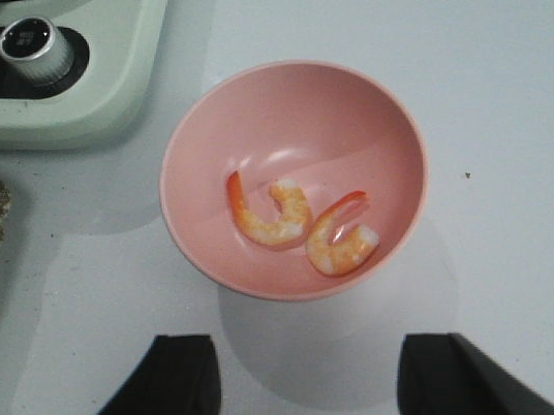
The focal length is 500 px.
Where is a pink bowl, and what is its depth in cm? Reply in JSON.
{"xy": [312, 123], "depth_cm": 30.8}
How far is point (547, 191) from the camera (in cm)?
30.5
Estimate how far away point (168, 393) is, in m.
0.089
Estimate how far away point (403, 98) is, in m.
0.339
